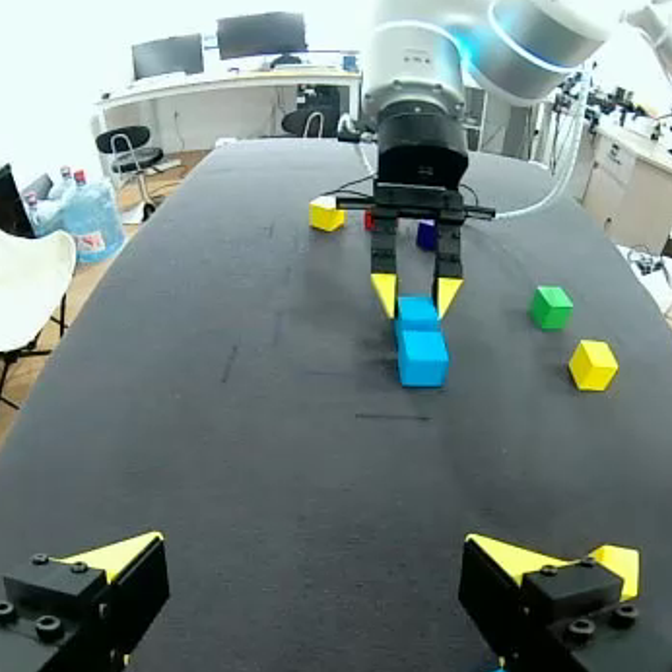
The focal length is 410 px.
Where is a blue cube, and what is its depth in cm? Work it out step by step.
Location: (420, 348)
Opposite edges: (423, 331), (423, 387)
Apparent size = 387 - 331 = 56 px
True size ~ 4.2 cm
Distance from the camera = focal length * true size / apparent size = 410 * 4.2 / 56 = 30.8 cm
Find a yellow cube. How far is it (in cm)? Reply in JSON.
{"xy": [593, 364], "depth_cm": 27.5}
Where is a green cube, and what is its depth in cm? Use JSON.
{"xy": [550, 305], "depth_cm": 32.3}
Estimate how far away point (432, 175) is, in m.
0.267
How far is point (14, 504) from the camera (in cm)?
23.7
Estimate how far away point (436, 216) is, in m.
0.293
